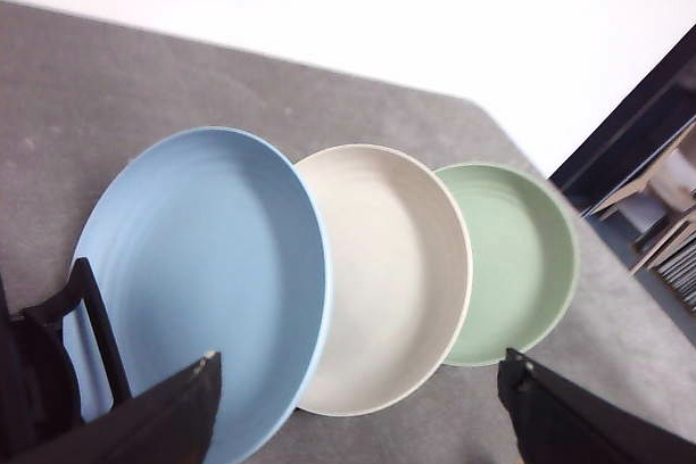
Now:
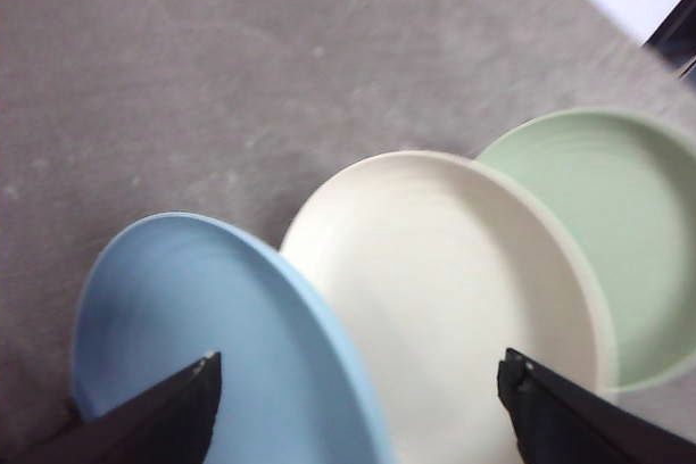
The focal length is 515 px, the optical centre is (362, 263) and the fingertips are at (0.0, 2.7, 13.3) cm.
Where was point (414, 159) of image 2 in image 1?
[366, 154]
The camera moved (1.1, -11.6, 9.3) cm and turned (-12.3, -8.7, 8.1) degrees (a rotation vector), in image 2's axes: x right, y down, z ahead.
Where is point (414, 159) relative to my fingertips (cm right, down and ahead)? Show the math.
In image 1: (366, 154)
Lens distortion: small
With the camera's turn undone = (366, 154) rotated by (12.3, 8.7, -8.1) degrees = (423, 24)
Shift in y = 24 − 159 = -135 px
Pixels from centre = 24 − 263 = -239 px
Depth = (focal length × move down − pixels from centre × move ahead) ÷ shift = (515 × (-11.6) − (-239) × 9.3) ÷ (-135) = (-5974 − (-2222.7)) ÷ (-135) = -3751.3 ÷ (-135) = 27.8 cm
Right of the camera = (x − centre x) × depth ÷ focal length = (414 − 362) × 27.8 ÷ 515 = 2.8 cm
Down from the camera = (y − centre y) × depth ÷ focal length = (159 − 263) × 27.8 ÷ 515 = -5.6 cm
Offset = (right, down, depth) − fingertips = (2.8, -5.6, 27.8) − (0.0, 2.7, 13.3) = (2.8, -8.3, 14.5) cm
Between the fingers? no
